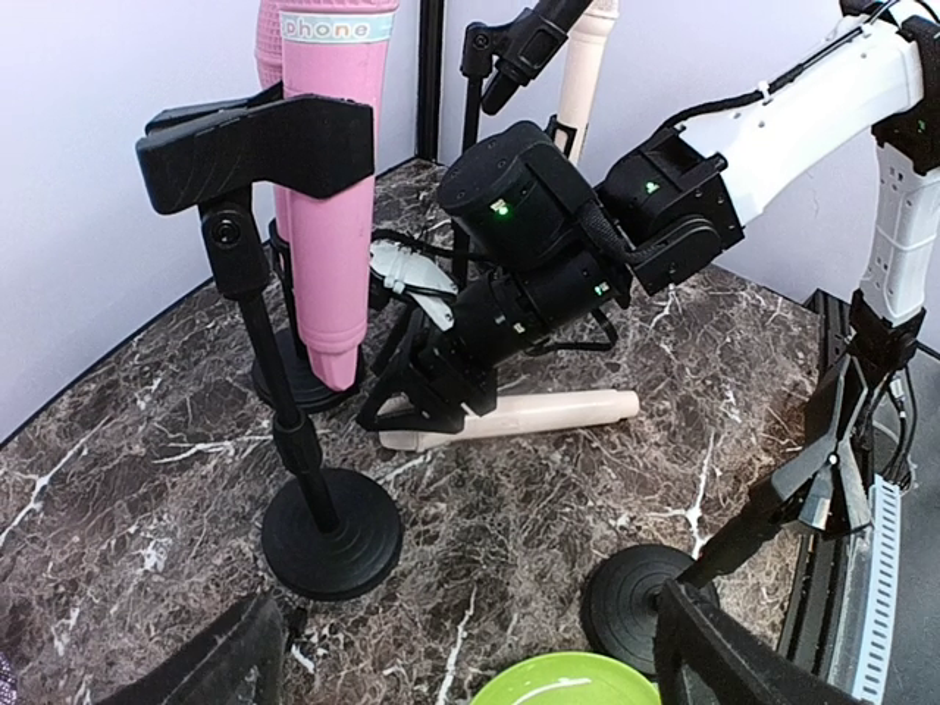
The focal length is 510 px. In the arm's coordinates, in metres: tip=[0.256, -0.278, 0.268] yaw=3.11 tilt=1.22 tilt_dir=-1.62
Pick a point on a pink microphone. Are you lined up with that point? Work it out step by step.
Pink microphone: pixel (334, 40)
Going straight down, the gripper lands: below the picture
Gap right in the picture ≈ -0.043 m
Gap up in the picture ≈ 0.124 m
Picture right, in the arm's axes = (cos(yaw), sin(yaw)) = (cos(3.11), sin(3.11)) = (-1.000, 0.032)
Picture up, in the arm's axes = (-sin(yaw), cos(yaw)) = (-0.032, -1.000)
Move = gap right × picture right + gap up × picture up = -0.043 × (-1.000, 0.032) + 0.124 × (-0.032, -1.000) = (0.039, -0.125) m
New position = tip + move = (0.256, -0.278) + (0.039, -0.125) = (0.295, -0.403) m
Length of the move = √(0.039² + (-0.125)²) = 0.131 m
Lined up (within 0.02 m)? 0.131 ≥ 0.02, so no
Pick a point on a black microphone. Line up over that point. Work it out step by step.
Black microphone: pixel (530, 43)
Going straight down, the gripper lands: below the picture
Gap right in the picture ≈ 0.049 m
Gap up in the picture ≈ 0.369 m
Picture right, in the arm's axes = (cos(yaw), sin(yaw)) = (cos(3.11), sin(3.11)) = (-1.000, 0.032)
Picture up, in the arm's axes = (-sin(yaw), cos(yaw)) = (-0.032, -1.000)
Move = gap right × picture right + gap up × picture up = 0.049 × (-1.000, 0.032) + 0.369 × (-0.032, -1.000) = (-0.061, -0.367) m
New position = tip + move = (0.256, -0.278) + (-0.061, -0.367) = (0.195, -0.645) m
Length of the move = √((-0.061)² + (-0.367)²) = 0.372 m
Already lined up (within 0.02 m)? 0.372 ≥ 0.02, so no
